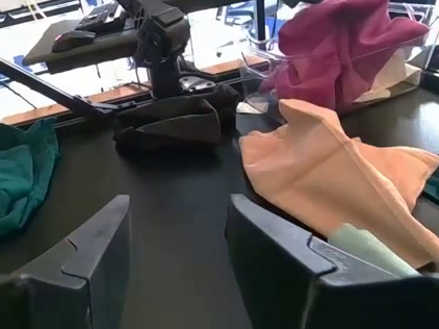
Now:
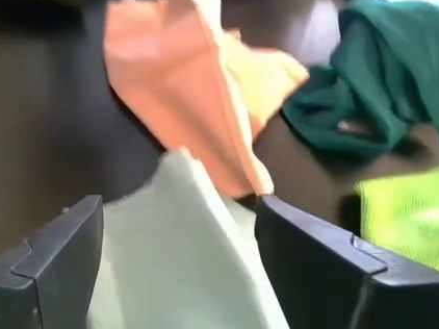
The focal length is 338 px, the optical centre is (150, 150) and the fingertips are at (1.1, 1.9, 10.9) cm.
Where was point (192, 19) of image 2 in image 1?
[320, 128]
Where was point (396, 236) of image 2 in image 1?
out of view
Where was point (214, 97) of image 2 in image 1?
[360, 181]
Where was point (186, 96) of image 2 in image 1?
[333, 186]
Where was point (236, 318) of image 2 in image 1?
out of view
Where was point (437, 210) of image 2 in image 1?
out of view
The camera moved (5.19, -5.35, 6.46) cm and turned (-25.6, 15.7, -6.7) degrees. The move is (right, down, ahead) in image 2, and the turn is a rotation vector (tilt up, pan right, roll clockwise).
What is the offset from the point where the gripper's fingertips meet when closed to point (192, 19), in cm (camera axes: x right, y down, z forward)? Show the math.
Same point in image 1: (320, 128)
Lens distortion: small
Corrected for the turn = (320, 128) rotated by (25.6, -15.7, 6.7) degrees = (238, -13)
Disparity in x = 238 - 192 = 46 px
Pixels from centre = 238 - 150 = 88 px
Depth = (focal length * move right - pixels from centre * move ahead) / disparity = (338 * 5.19 - 88 * 6.46) / 46 = (1754.22 - 568.48) / 46 = 1185.74 / 46 = 25.8 cm
Right of the camera = (x - centre x) * depth / focal length = (192 - 150) * 25.8 / 338 = 3.2 cm
Down from the camera = (y - centre y) * depth / focal length = (19 - 150) * 25.8 / 338 = -10.0 cm
From the fingertips = (right, down, depth) - fingertips = (3.2, -10.0, 25.8) - (1.1, 1.9, 10.9) = (2.1, -11.9, 14.9) cm
Is that point where the fingertips would close? no
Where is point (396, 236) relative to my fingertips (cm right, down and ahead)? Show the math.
Same point in image 1: out of view, so can't triangulate
Depth by eye ~ 22.1 cm
Right of the camera ~ 16.3 cm
Down from the camera ~ 5.7 cm
From the fingertips = (right, down, depth) - fingertips = (16.3, 5.7, 22.1) - (1.1, 1.9, 10.9) = (15.2, 3.8, 11.2) cm
Is that point where the fingertips would close? no
